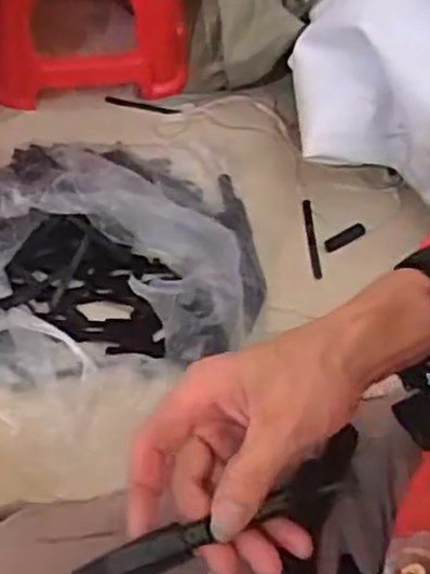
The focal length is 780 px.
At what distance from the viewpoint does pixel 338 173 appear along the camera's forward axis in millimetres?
1171

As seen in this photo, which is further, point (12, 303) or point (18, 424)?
point (12, 303)

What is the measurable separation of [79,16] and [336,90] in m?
0.506

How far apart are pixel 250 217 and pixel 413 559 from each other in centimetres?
72.6

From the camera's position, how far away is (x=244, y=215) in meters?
1.110

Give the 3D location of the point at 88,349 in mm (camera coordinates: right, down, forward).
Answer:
(-161, 78, 985)

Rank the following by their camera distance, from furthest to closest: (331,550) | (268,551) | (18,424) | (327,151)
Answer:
(327,151) → (18,424) → (331,550) → (268,551)

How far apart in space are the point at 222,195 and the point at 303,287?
17.9cm

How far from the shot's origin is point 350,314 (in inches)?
15.63

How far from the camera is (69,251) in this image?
1054 mm

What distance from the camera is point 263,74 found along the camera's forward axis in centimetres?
125.7

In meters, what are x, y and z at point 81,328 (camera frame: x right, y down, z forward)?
(-0.172, 0.052, 1.001)

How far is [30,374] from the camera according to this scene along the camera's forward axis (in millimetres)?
946

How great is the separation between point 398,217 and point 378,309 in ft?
2.554

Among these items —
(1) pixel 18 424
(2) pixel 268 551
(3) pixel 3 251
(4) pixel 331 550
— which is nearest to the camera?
(2) pixel 268 551

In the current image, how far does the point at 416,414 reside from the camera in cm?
42.8

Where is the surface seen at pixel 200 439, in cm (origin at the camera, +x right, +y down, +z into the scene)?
(-0.8, 7.2, 38.0)

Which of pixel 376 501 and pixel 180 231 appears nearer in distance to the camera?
pixel 376 501

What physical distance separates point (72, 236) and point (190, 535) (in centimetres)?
74.9

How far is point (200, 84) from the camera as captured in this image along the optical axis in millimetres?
1277

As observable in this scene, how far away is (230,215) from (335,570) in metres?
0.690

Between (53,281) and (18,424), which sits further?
(53,281)

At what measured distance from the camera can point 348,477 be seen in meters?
0.491
